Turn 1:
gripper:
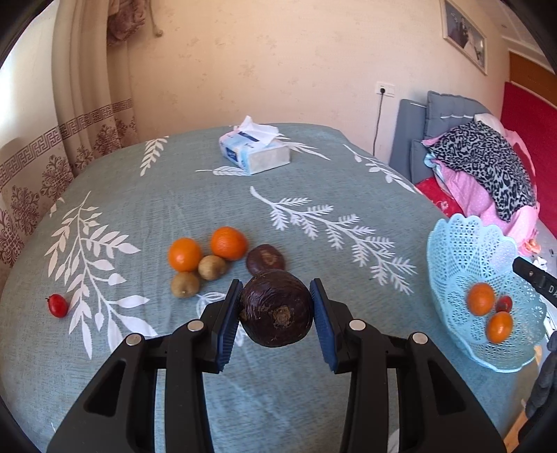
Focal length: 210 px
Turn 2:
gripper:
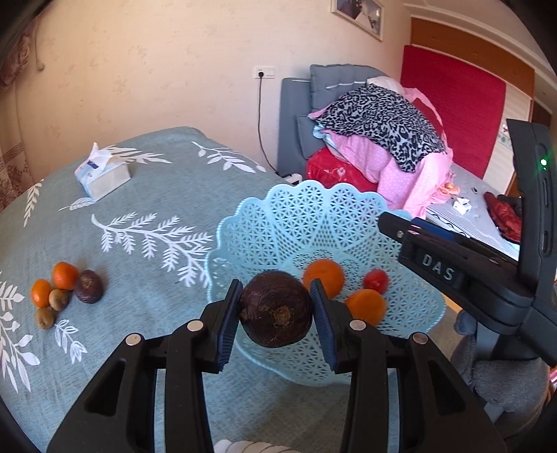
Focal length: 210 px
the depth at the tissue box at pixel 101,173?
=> about 27.9 centimetres
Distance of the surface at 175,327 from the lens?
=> about 16.7 centimetres
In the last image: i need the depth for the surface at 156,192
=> about 31.7 centimetres
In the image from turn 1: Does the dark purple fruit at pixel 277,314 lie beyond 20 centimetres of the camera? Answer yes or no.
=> no
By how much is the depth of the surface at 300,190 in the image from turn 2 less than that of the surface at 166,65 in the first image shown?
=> 47.7 centimetres
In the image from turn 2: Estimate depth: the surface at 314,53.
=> about 128.9 centimetres
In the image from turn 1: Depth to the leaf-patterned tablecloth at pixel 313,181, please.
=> about 35.8 centimetres
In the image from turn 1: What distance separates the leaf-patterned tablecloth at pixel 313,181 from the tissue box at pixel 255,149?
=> about 11.5 centimetres
